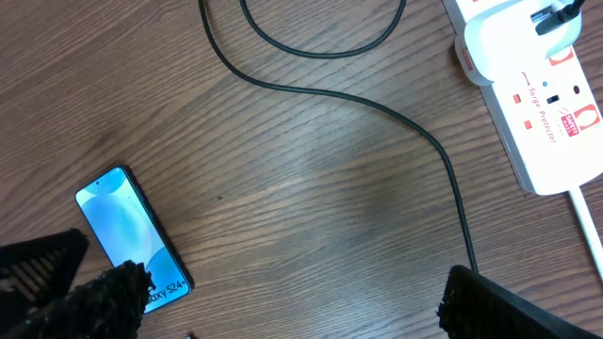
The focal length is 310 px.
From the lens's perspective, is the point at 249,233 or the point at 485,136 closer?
the point at 485,136

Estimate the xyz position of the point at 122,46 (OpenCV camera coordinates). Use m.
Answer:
(-0.184, -0.127, 0.316)

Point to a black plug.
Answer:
[556, 14]

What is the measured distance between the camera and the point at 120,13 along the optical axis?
1.025ft

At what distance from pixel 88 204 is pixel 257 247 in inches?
7.71

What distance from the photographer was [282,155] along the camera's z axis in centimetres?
30.0

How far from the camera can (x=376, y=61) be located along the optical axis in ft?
0.905

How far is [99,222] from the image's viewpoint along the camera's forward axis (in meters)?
0.336

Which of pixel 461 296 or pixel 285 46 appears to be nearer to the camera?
pixel 461 296

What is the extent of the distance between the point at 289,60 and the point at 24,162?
33.1 centimetres

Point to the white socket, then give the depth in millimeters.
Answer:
[541,104], 236 millimeters

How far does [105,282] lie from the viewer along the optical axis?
75 mm

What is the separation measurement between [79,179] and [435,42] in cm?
39.5

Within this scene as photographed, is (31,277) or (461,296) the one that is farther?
(31,277)

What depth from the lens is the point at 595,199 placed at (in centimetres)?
25.9

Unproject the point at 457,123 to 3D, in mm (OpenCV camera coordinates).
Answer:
(141, -39, 270)

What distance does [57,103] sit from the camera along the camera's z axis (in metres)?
0.337

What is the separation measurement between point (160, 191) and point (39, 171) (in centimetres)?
15.6

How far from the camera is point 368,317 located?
0.304 meters
